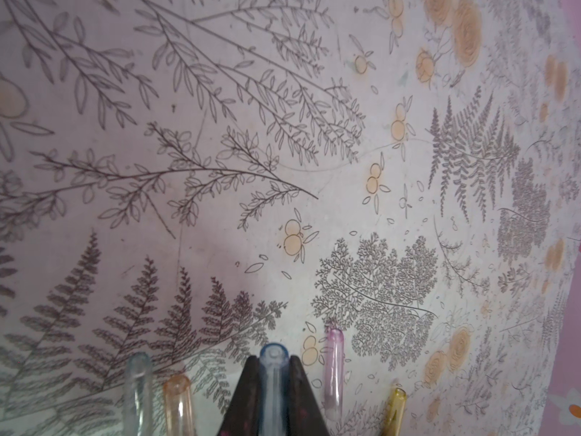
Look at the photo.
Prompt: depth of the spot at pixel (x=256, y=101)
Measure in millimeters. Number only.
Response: 100

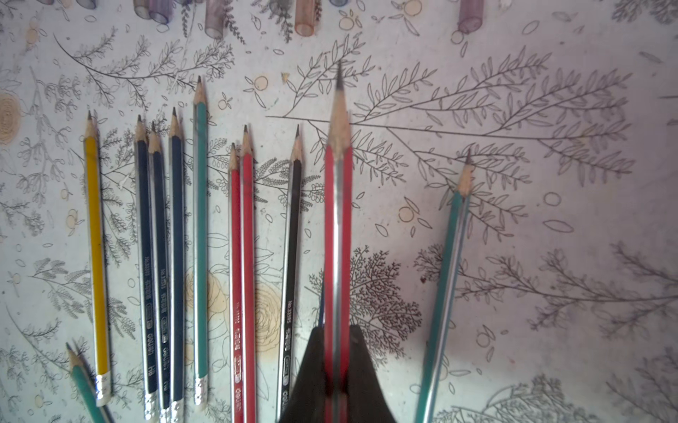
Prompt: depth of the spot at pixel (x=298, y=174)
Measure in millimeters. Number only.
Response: 130

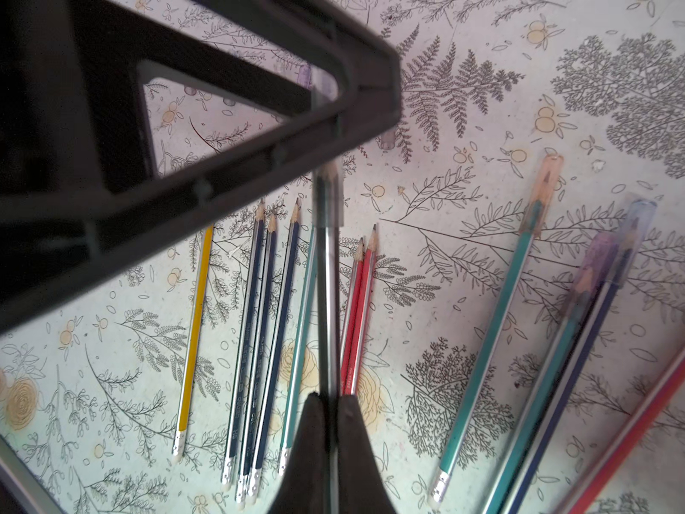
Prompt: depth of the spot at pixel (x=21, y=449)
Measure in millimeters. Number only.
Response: 232

